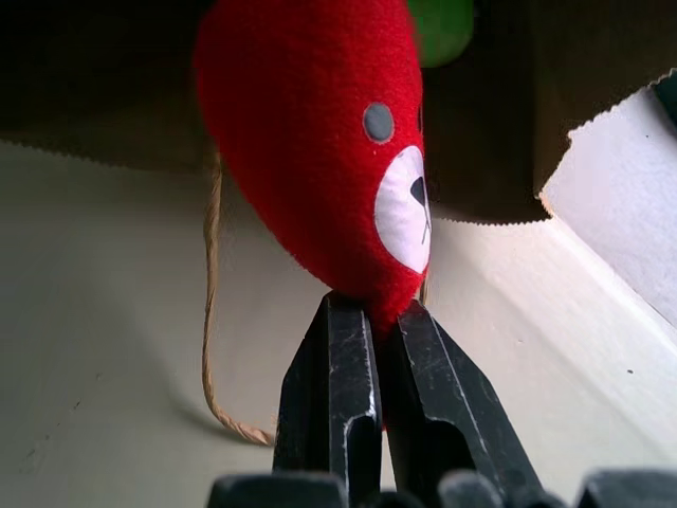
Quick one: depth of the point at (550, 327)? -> Roughly 187 mm.
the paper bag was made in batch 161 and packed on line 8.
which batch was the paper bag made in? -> it was made in batch 161.
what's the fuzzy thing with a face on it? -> it looks like a plush toy with an animal face.
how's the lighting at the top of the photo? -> pretty dark and shadowy
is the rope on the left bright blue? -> no, the rope is tan.
